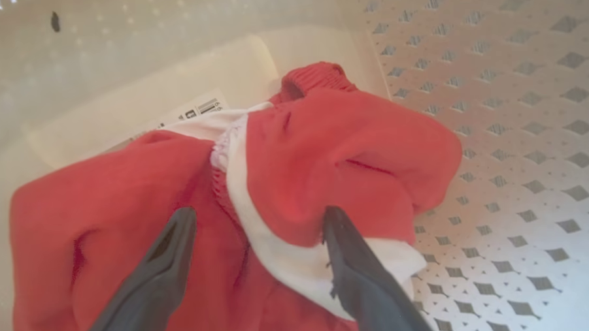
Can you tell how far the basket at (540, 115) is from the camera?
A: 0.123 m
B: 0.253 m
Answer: A
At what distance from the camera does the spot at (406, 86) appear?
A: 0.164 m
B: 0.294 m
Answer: A
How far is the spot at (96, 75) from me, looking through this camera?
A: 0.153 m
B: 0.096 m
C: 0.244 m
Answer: A
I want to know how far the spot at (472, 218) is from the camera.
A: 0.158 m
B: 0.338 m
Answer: A
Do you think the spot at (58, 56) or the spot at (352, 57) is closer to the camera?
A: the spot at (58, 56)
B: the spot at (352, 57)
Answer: A
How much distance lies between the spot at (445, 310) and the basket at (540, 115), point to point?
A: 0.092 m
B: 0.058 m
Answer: A
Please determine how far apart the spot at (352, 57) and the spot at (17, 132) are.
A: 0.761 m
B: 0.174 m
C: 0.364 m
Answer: B
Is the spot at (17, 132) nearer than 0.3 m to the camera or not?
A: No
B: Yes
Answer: B
